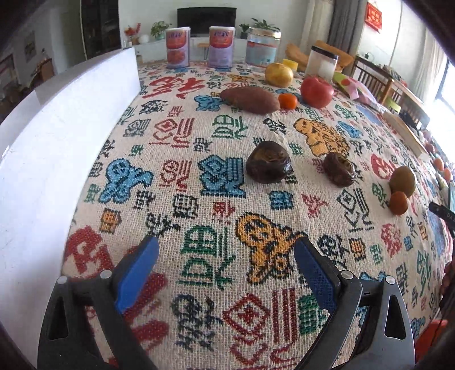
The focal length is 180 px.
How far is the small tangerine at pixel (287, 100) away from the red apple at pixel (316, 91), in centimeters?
7.3 centimeters
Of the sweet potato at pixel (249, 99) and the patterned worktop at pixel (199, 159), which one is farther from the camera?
The sweet potato
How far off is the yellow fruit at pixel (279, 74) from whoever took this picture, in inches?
11.7 inches
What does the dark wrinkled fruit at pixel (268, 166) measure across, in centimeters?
3.8 centimeters
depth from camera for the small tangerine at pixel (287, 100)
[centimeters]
24.9 centimeters
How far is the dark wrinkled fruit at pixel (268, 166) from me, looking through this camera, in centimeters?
14.6 centimeters
